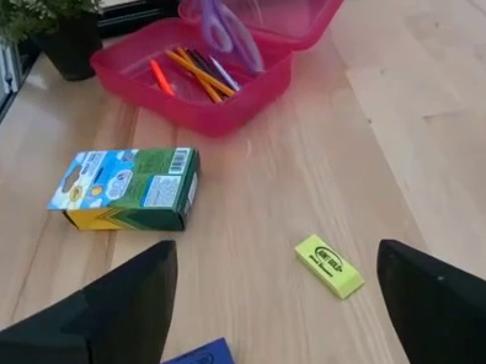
the purple handles at (211, 19) offset from gripper (L/R): Left: 40 mm
Vertical end effector aim correction toward the purple handles at (211, 19) (wrist cam): Up
